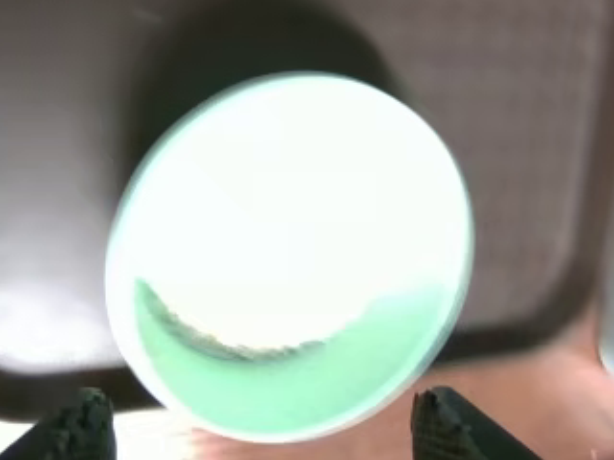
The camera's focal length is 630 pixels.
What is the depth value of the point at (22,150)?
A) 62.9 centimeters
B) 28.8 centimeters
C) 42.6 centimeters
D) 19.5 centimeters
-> D
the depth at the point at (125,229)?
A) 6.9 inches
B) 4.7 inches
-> A
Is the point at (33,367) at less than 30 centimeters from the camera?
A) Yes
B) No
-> A
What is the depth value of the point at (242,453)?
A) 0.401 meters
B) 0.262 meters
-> B
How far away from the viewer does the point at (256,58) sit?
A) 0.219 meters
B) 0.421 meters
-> A
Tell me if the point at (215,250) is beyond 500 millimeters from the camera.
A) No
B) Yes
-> A
